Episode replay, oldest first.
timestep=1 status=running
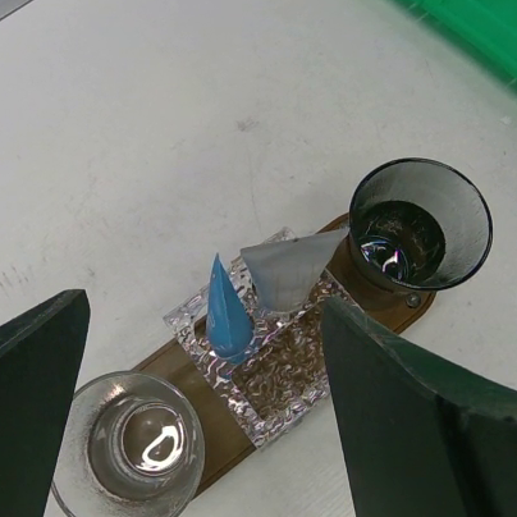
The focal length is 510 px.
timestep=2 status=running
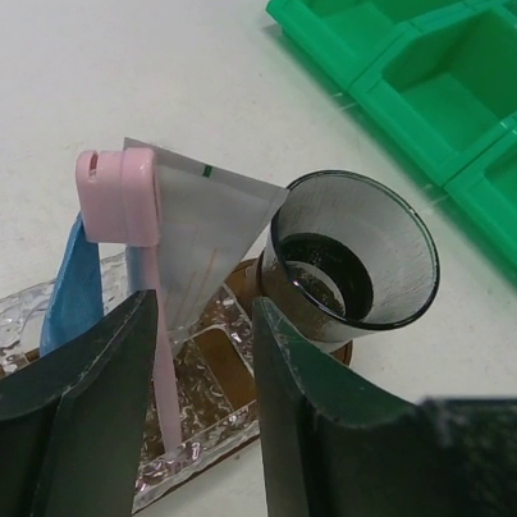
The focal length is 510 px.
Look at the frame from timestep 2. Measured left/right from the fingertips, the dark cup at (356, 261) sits 0.080 metres right.
